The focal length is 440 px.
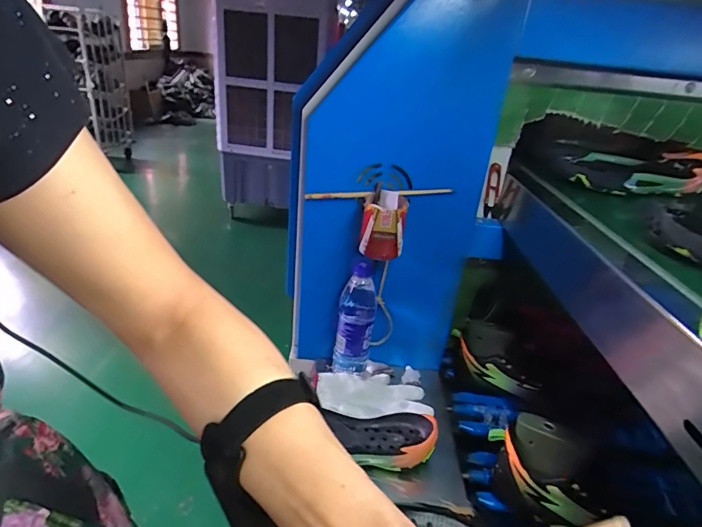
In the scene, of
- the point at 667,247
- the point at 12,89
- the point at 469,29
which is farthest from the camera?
the point at 469,29

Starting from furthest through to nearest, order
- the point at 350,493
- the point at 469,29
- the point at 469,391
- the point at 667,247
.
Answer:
the point at 469,391
the point at 469,29
the point at 667,247
the point at 350,493

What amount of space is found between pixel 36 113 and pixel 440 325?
2.349 feet

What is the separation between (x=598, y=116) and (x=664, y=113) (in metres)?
0.092

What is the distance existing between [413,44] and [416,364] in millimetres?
558

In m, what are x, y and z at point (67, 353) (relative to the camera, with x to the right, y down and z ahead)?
(-0.293, 0.093, 0.453)

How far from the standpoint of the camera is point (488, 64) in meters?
0.663

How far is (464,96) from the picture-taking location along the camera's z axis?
2.394 feet

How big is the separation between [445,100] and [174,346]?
0.636 metres

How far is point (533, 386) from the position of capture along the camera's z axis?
0.776m

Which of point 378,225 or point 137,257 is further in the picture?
point 378,225

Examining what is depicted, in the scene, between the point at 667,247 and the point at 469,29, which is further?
the point at 469,29

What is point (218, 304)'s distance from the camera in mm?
321

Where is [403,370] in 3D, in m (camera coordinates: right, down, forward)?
(0.099, 0.200, 0.823)

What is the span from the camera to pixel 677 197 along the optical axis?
27.47 inches

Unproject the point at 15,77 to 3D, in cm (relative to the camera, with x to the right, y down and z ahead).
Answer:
(-14.8, -8.2, 19.4)

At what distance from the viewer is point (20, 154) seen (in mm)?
200

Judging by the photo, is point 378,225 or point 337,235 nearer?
point 378,225

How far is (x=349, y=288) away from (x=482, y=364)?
302 millimetres

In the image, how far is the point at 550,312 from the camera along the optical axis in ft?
2.594

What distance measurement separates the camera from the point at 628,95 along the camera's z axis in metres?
0.643

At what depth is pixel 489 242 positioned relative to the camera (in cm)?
72.3

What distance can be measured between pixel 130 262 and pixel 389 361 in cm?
63.8
